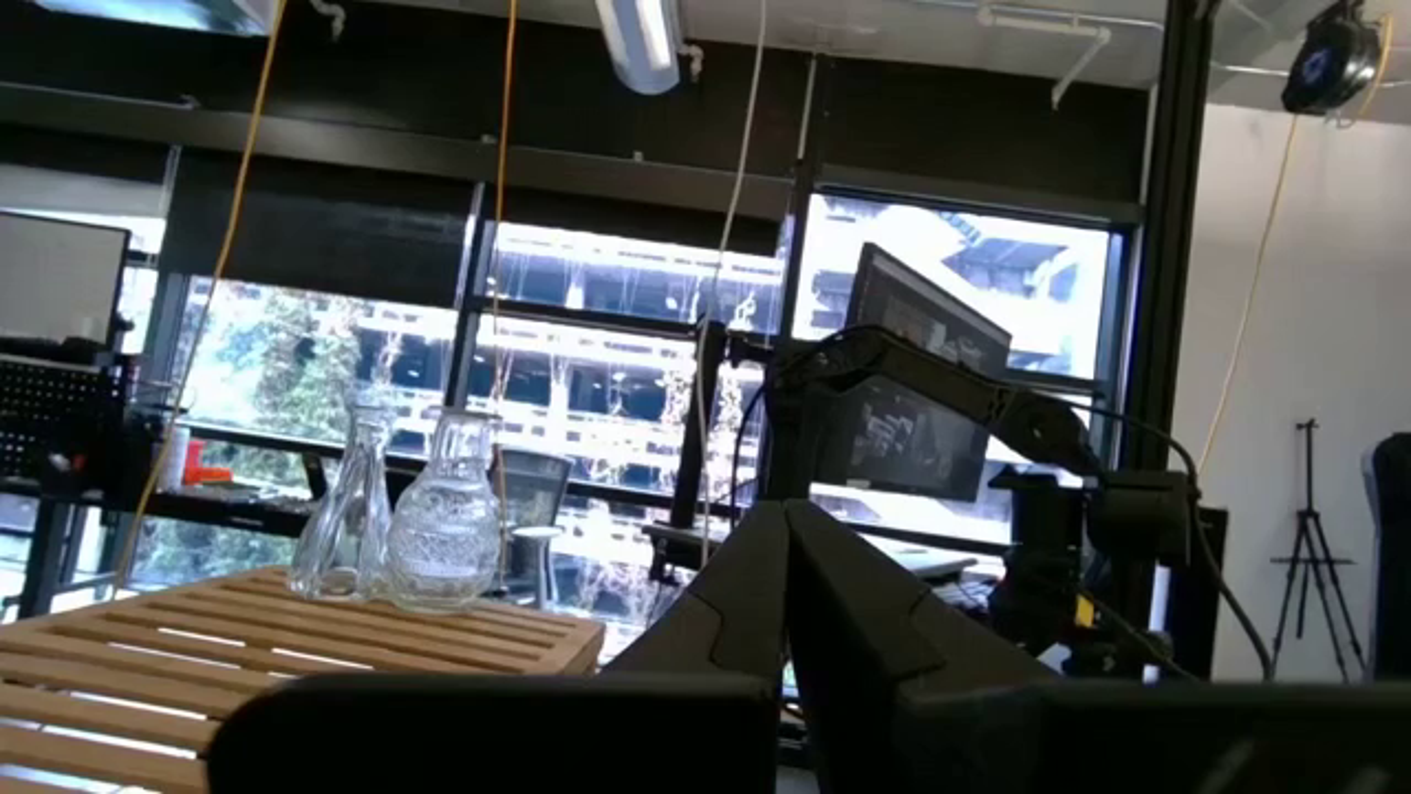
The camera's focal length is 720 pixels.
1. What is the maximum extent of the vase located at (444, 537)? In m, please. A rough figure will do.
Estimated 0.13 m.
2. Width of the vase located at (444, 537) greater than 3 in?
nope
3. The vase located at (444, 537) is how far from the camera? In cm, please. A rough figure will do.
I'd say 46 cm.
